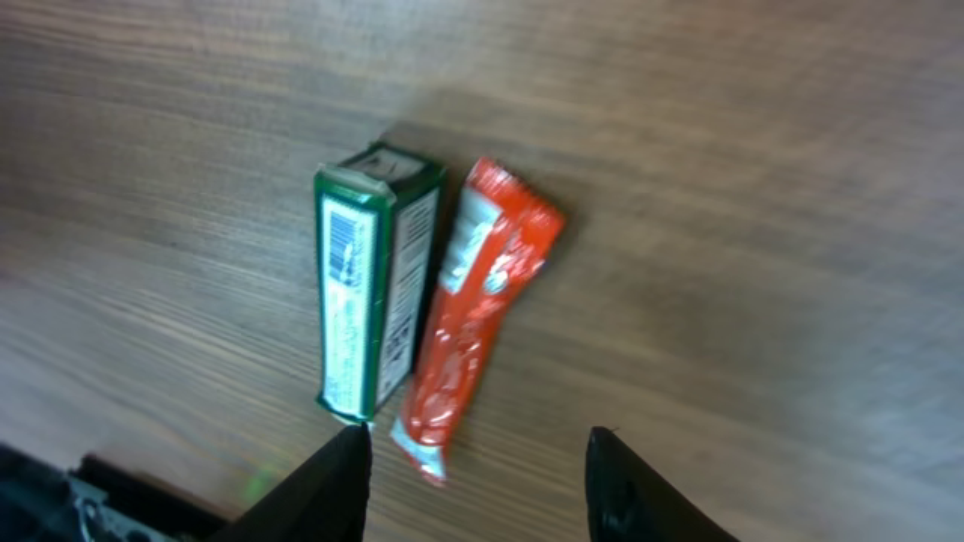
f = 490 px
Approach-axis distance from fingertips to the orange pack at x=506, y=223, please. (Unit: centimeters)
6.8 cm
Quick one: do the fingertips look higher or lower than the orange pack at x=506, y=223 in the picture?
lower
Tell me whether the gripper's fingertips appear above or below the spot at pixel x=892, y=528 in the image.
above
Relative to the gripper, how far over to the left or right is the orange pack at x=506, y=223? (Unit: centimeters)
right: 0.8 cm
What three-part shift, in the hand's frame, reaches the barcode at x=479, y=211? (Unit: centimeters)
right: 0.0 cm, then up: 2.5 cm, then forward: 7.3 cm
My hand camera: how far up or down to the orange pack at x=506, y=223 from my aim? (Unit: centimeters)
up: 2.2 cm
